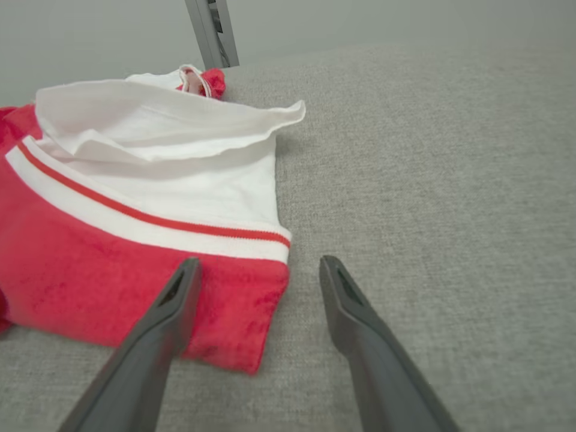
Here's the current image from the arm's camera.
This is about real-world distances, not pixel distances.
1. Distance from the point at (x=125, y=227) to the point at (x=45, y=337)? Answer in a sentence.
They're about 0.054 m apart.
2. What's the depth of the point at (x=45, y=337) in this frame? Tell me briefly.
Depth: 0.104 m.
3. Can you measure the point at (x=338, y=125) to the point at (x=315, y=62)? Tell me briefly.
Around 0.120 m, point to point.
4. Judge whether the point at (x=138, y=125) lies more than 0.12 m away from the camera.
yes
5. How far off is the point at (x=315, y=62) from whoever took this picture? Answer in a sentence.
It's 0.274 m away.
